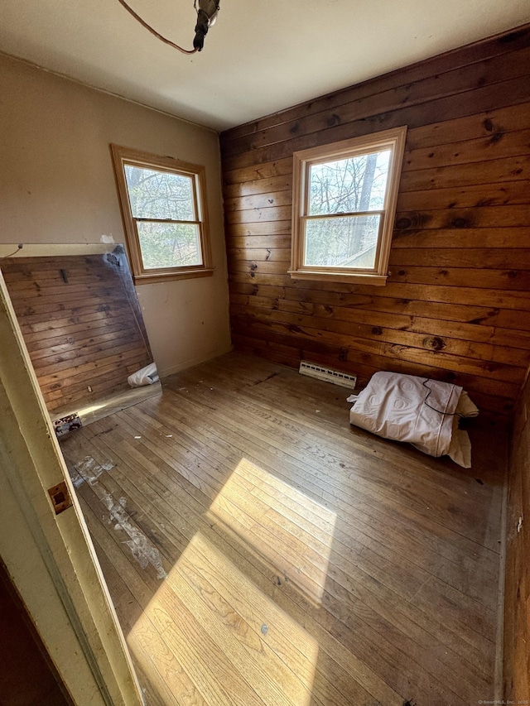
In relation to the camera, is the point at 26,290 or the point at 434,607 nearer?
the point at 434,607

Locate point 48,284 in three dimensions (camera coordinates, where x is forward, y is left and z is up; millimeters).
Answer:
(2127, 1630, 517)

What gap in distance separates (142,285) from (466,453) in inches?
116

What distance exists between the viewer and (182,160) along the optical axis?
2729mm

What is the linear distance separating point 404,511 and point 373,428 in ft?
2.11

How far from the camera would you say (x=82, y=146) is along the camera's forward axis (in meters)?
2.13

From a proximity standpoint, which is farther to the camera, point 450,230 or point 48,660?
point 450,230

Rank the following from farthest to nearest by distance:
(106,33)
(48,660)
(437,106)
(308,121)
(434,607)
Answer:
(308,121)
(437,106)
(106,33)
(434,607)
(48,660)

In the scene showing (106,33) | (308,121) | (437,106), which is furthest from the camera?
(308,121)

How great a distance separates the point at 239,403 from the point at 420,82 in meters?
2.69

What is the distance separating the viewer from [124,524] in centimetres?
148

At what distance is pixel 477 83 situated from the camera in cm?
173

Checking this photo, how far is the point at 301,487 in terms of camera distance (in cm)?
170

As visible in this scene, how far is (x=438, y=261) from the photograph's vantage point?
2080mm

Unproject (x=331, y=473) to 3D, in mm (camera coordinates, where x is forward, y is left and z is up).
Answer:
(1801, -425, -765)

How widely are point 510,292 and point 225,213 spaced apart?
109 inches

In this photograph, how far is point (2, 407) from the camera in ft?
1.30

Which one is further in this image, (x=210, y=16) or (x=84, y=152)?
(x=84, y=152)

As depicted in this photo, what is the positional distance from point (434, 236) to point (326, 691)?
249 centimetres

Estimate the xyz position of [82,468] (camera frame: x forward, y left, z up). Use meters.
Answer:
(1.84, 1.19, -0.75)

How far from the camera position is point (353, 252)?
247 cm

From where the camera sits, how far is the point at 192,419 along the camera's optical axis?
2.36 metres

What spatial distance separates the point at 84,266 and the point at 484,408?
3.33m
